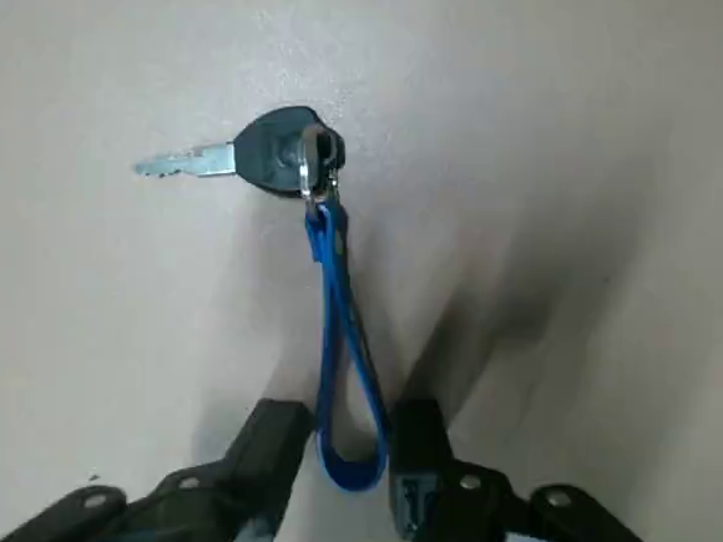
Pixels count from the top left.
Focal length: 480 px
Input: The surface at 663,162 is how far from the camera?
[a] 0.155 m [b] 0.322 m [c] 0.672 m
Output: [a] 0.155 m
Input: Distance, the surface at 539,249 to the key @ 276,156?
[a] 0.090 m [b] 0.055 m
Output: [a] 0.090 m
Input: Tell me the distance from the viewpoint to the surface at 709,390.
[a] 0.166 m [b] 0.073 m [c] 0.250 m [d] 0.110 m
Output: [a] 0.166 m
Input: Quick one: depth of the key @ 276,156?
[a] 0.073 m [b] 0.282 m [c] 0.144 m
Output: [c] 0.144 m
